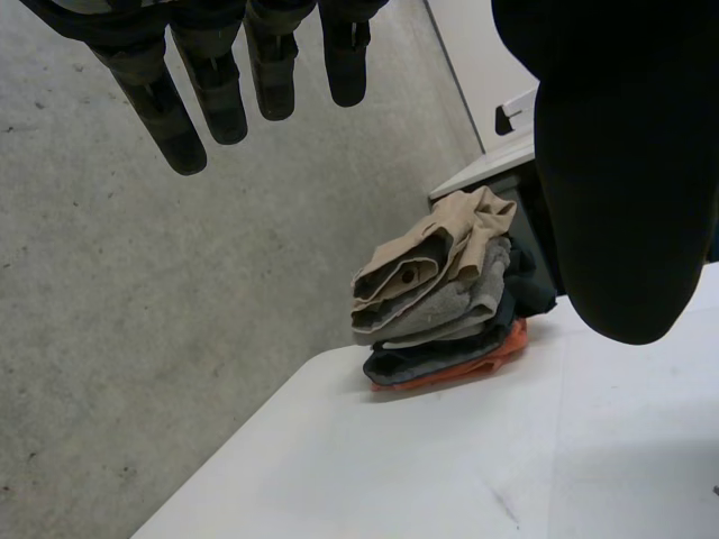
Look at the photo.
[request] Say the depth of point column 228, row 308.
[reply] 32.5 inches
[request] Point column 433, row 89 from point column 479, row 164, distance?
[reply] 18.2 inches
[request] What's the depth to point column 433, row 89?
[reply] 85.8 inches
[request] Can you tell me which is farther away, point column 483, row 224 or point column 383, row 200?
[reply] point column 383, row 200
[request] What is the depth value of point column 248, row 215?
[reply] 36.6 inches
